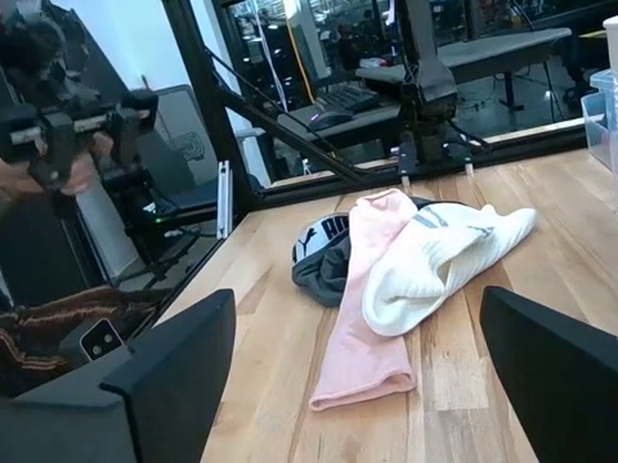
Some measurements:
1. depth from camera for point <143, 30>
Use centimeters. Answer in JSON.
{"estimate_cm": 265}
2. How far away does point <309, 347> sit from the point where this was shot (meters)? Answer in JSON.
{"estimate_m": 0.39}
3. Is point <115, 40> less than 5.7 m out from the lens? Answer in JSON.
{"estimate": true}
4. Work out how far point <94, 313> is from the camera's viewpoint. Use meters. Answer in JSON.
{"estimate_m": 0.62}
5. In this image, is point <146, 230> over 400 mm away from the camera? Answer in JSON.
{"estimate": true}
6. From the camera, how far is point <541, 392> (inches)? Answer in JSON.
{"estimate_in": 3}
